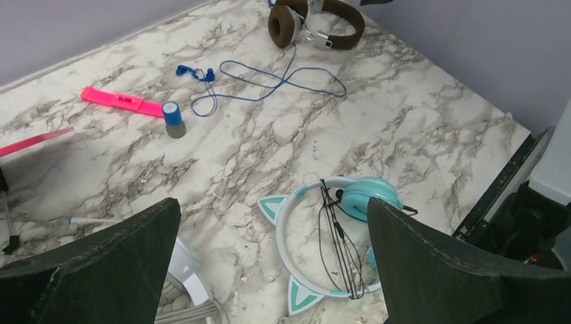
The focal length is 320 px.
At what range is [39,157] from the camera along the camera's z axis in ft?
1.671

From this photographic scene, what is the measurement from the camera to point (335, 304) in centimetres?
44.6

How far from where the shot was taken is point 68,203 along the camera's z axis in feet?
1.563

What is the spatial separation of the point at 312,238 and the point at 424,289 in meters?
0.412

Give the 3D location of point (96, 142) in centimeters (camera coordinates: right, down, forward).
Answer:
(-31.8, -3.3, 53.3)

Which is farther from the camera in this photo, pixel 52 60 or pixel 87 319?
pixel 52 60

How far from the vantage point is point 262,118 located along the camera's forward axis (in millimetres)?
595

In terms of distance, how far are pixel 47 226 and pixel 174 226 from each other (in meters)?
0.436

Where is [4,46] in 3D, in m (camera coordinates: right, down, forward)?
(-0.474, -0.195, 0.537)

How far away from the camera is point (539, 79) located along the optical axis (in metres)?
0.621

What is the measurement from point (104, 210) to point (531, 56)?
0.813 meters

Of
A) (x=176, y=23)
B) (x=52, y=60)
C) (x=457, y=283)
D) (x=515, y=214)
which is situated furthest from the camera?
(x=176, y=23)

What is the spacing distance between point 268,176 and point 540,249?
1.360 feet

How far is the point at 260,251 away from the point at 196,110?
28.6 centimetres

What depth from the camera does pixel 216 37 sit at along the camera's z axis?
0.691 m

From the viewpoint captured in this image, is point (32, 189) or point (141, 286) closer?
point (141, 286)

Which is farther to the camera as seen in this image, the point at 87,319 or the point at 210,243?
the point at 210,243

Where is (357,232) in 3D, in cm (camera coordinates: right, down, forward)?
(11.4, 11.1, 50.3)

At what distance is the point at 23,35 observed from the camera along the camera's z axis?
546 millimetres

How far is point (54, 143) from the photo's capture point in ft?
1.716

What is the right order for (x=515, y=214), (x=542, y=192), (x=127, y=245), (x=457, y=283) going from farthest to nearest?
1. (x=515, y=214)
2. (x=542, y=192)
3. (x=127, y=245)
4. (x=457, y=283)

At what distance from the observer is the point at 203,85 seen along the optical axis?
24.35 inches

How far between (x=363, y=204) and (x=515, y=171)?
357 millimetres
